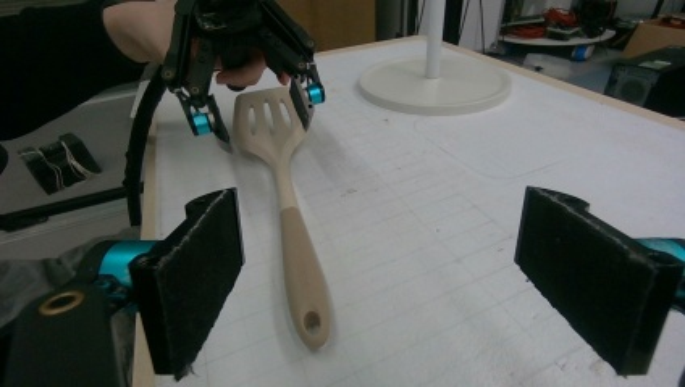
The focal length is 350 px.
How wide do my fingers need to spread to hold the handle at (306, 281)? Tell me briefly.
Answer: Around 0.9 inches, I'd say.
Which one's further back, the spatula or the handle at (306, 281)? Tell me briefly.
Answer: the spatula
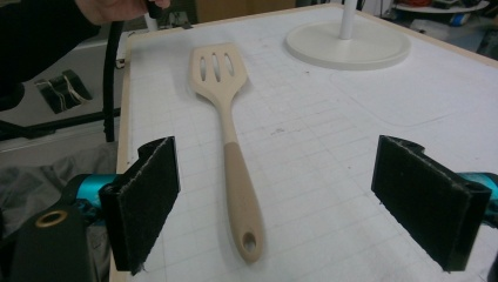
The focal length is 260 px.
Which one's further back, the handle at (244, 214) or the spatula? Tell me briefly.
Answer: the spatula
